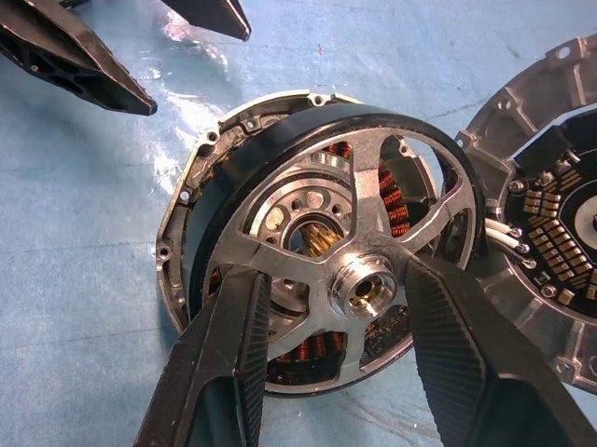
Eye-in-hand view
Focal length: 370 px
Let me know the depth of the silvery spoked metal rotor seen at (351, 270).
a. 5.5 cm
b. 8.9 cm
b.
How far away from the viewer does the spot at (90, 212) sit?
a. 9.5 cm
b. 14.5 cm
b.
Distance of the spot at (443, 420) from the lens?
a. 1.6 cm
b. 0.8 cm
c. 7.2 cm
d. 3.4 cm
c.
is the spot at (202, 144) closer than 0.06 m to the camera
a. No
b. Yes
a.
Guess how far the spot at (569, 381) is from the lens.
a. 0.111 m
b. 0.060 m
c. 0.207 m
a.
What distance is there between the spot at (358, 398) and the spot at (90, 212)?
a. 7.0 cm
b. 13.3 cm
b.
